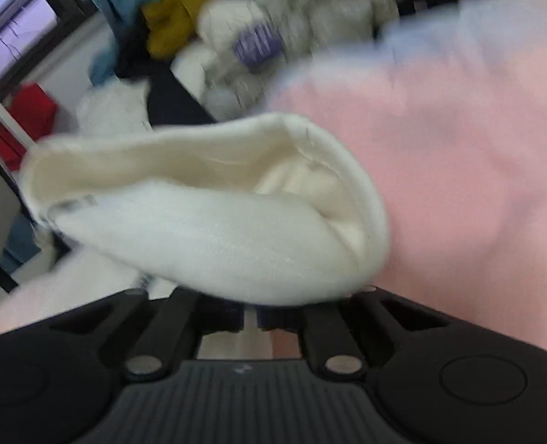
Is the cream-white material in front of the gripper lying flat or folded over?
Folded over
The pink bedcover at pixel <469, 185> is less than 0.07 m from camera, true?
no
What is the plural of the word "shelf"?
Shelves
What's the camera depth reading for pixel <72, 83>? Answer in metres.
around 1.066 m
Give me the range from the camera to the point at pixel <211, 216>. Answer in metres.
around 0.080 m
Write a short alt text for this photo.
A dark gripper holds a cream-white piece of fabric above a pink surface, with blurry clutter behind.
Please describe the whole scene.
A black gripper at the bottom of the view is at a loosely folded piece of cream-white material. A soft pink surface fills the right side, and a blurry jumble of white, dark, yellowish and red items is at the upper left.
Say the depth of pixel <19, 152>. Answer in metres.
around 0.935 m
